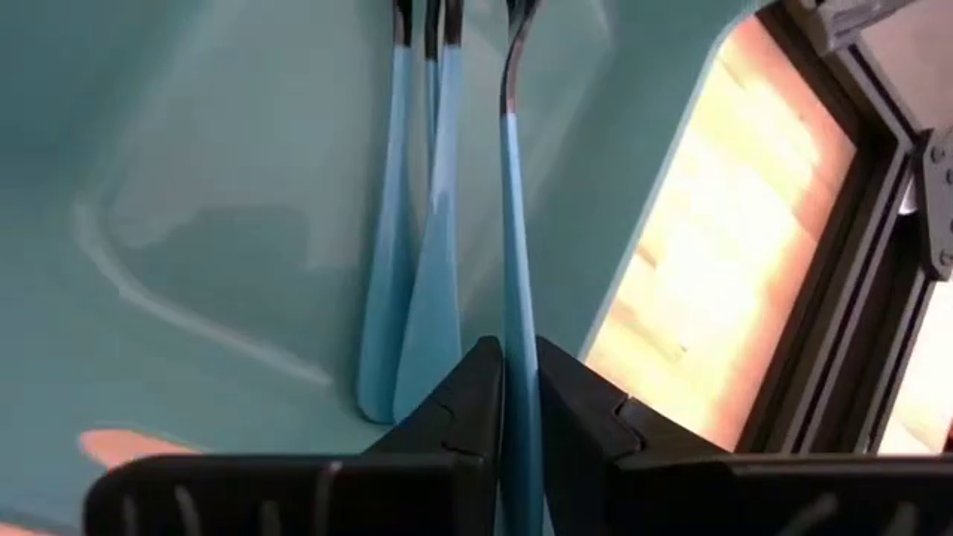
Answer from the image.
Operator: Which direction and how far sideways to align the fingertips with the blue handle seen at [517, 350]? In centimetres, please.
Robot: left 0.2 cm
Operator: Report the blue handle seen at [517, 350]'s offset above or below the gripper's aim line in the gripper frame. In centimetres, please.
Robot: up 1.0 cm
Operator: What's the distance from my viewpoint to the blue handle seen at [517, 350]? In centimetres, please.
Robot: 9.0 cm
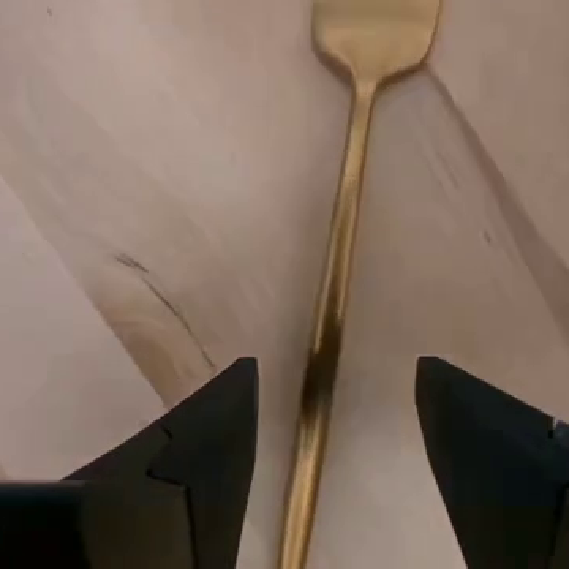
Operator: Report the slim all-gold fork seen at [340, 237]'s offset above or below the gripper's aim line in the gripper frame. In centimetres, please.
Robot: up 2.5 cm
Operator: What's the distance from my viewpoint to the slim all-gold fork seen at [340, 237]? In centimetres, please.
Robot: 11.5 cm
